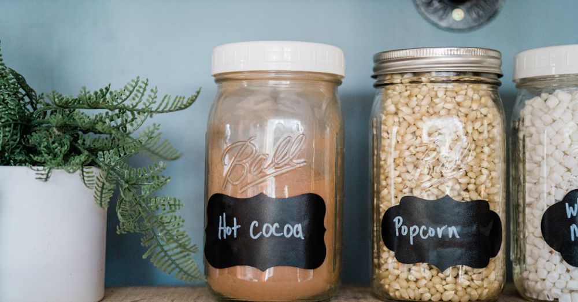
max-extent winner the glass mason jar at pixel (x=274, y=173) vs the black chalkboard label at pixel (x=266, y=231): the glass mason jar
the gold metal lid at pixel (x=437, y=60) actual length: 89 millimetres
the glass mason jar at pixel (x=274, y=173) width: 93 millimetres
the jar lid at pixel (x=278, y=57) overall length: 90 millimetres
